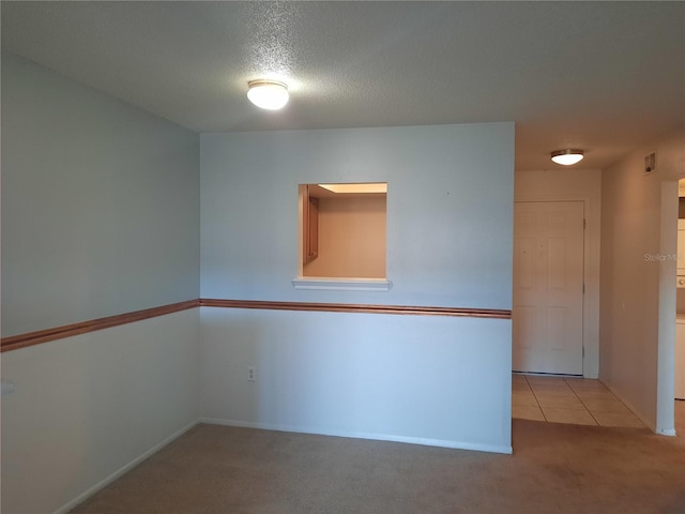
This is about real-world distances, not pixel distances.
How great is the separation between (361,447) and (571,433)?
1.71 metres

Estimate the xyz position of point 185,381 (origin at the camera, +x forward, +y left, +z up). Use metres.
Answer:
(3.47, 1.23, -0.98)

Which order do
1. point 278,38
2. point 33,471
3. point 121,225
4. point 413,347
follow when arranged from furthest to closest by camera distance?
point 413,347 > point 121,225 > point 33,471 > point 278,38

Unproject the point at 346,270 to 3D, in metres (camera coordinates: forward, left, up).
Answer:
(5.68, -0.05, -0.17)

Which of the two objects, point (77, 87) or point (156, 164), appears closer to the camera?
point (77, 87)

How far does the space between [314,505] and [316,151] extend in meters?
2.42

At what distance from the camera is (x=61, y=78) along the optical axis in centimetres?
232

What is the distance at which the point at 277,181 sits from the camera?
351 cm

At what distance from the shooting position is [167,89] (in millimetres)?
2541

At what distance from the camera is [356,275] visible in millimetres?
5664

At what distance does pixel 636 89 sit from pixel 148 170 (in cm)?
301

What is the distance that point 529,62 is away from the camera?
2.09m

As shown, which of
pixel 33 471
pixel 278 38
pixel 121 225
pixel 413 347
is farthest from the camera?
pixel 413 347

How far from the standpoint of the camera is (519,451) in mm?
3193

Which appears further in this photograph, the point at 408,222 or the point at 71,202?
the point at 408,222

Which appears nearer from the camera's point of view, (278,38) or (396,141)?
(278,38)

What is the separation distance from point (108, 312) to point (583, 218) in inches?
190

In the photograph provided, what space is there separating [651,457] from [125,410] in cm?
359

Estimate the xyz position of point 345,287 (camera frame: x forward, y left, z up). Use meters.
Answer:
(3.41, -0.02, -0.24)

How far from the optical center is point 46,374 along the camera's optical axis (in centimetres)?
227

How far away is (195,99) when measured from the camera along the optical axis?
8.87ft

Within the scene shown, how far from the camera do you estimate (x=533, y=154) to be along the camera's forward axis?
417 cm

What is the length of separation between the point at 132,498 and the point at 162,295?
1286 mm
